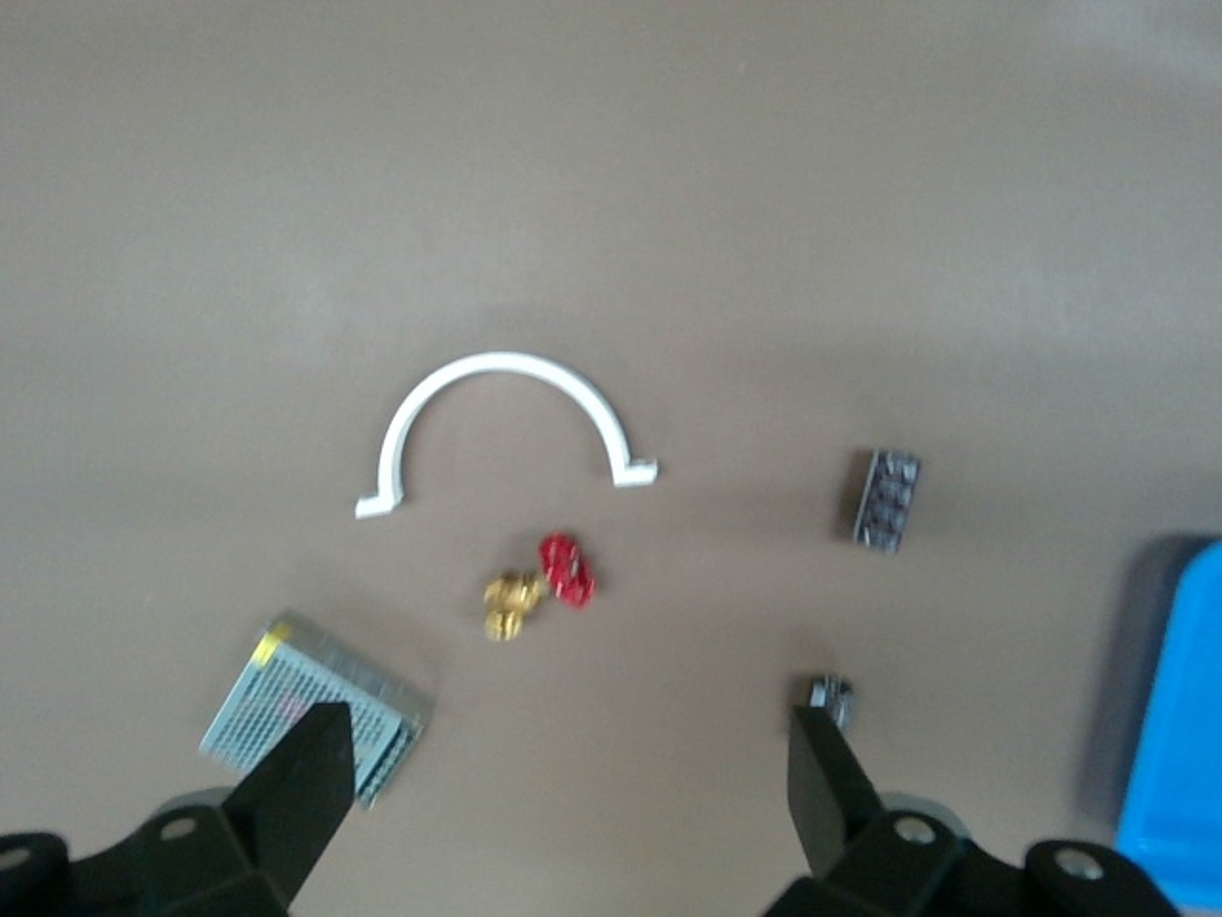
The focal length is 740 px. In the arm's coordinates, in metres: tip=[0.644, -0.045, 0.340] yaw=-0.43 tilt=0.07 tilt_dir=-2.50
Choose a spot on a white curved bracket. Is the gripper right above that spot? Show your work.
White curved bracket: at (631, 472)
Spot straight below the gripper: (618, 484)
Error right in the image ≈ 0.009 m
Error up in the image ≈ 0.012 m
Image right, in the arm's axes = (cos(yaw), sin(yaw)) = (cos(-0.43), sin(-0.43)) = (0.909, -0.417)
Image up, in the arm's axes = (-sin(yaw), cos(yaw)) = (0.417, 0.909)
Move = error right × image right + error up × image up = 0.009 × (0.909, -0.417) + 0.012 × (0.417, 0.909) = (0.013, 0.007) m
Target = tip + move = (0.644, -0.045) + (0.013, 0.007) = (0.657, -0.038) m
Distance to move = √(0.013² + 0.007²) = 0.015 m
Lined up (within 0.02 m)? 0.015 < 0.02, so yes
